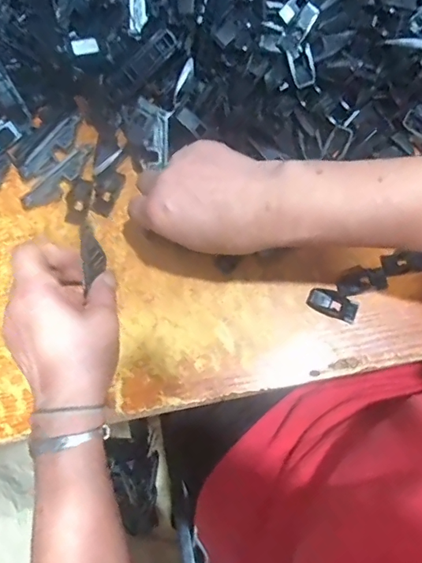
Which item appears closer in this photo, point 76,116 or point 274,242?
point 274,242

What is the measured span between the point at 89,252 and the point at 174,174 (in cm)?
10.2

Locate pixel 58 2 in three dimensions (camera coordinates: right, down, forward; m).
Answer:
(-0.124, -0.226, 0.376)

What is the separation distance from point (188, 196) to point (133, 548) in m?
0.721

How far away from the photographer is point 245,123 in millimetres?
387

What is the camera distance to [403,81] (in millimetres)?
390

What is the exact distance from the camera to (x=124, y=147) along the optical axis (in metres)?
0.422

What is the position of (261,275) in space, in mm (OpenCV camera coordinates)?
(45, -5, 392)

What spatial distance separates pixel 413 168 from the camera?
27.8cm

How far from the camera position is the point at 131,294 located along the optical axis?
0.393m

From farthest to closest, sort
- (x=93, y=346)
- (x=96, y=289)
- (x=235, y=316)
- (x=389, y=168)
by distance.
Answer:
1. (x=235, y=316)
2. (x=96, y=289)
3. (x=93, y=346)
4. (x=389, y=168)

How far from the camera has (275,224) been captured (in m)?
0.290

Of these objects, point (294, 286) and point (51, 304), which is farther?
point (294, 286)

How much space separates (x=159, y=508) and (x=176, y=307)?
0.609m

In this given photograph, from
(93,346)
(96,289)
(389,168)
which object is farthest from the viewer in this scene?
(96,289)

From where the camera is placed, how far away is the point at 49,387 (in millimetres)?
294

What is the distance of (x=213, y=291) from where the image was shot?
1.281 feet

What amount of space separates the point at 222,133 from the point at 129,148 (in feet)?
0.300

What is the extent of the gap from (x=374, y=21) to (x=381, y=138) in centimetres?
9.2

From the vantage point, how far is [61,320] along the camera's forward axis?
1.003 feet

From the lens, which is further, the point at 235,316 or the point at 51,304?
the point at 235,316

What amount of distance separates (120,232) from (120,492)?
0.626m

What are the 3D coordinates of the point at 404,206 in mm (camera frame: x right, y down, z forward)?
(119, -46, 276)
